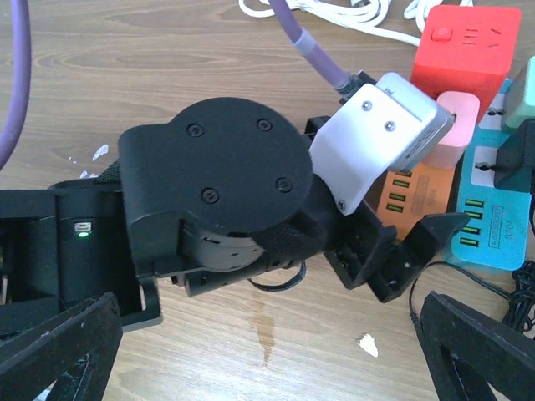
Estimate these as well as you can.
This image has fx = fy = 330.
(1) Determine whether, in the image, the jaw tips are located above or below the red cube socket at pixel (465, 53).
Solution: In the image, the jaw tips are below the red cube socket at pixel (465, 53).
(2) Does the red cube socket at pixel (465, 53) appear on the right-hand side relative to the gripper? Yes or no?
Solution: yes
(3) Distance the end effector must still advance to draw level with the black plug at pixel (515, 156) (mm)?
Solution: Something like 138mm.
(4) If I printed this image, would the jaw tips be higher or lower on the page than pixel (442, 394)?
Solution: The jaw tips are higher in the image.
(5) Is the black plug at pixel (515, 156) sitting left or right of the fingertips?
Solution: Right, as far as I can tell.
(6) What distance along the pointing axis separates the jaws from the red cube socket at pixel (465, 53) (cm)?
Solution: Close to 17cm.
